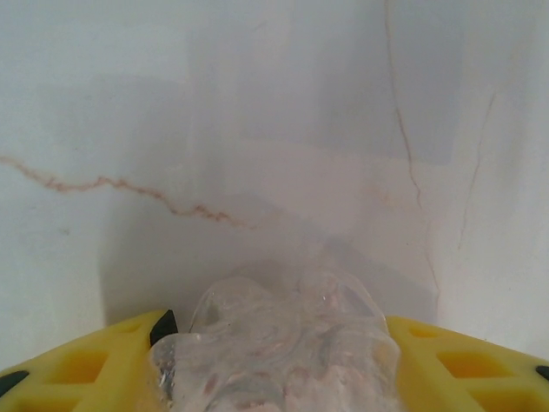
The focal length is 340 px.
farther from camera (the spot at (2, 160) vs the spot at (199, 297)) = the spot at (199, 297)
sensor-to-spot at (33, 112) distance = 7.1 cm
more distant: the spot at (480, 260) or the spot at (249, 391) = the spot at (480, 260)
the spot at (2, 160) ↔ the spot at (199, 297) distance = 5.5 cm
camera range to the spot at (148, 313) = 8.8 cm
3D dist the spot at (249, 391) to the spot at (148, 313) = 3.7 cm
